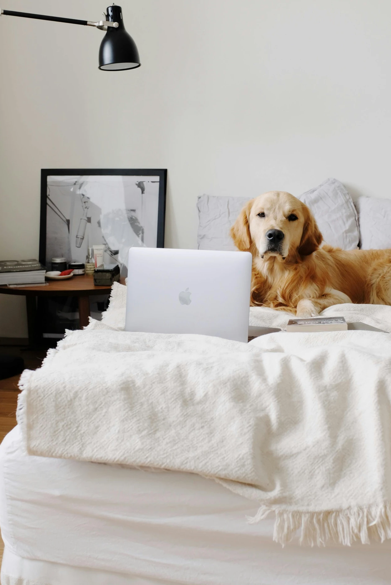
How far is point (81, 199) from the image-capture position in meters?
2.95

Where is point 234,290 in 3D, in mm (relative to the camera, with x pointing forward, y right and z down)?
(1442, 98, -5)

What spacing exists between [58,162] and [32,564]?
2.27 m

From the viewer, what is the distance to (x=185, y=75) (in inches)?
110

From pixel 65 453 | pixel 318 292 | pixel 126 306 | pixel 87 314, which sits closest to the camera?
pixel 65 453

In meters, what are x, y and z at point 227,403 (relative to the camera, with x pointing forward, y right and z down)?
(0.96, 0.05, 0.19)

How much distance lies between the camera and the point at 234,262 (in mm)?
1433

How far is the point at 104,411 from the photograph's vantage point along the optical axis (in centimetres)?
98

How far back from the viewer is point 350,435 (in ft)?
3.12

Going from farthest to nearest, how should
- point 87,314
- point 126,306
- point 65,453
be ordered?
point 87,314, point 126,306, point 65,453

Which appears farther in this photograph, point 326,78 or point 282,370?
point 326,78

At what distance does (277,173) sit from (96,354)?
1865 mm

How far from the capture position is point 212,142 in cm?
282

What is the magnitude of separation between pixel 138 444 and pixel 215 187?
2044mm

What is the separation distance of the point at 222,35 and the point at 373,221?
1.17m

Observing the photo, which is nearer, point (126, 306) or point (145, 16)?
point (126, 306)

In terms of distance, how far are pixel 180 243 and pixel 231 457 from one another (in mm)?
2091

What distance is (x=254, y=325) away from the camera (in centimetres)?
187

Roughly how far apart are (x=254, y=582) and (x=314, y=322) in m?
0.67

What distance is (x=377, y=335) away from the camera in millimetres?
1187

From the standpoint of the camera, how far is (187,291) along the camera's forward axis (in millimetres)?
1458

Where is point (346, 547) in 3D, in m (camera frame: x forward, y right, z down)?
(0.94, 0.25, 0.42)

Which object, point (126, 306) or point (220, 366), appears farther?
point (126, 306)
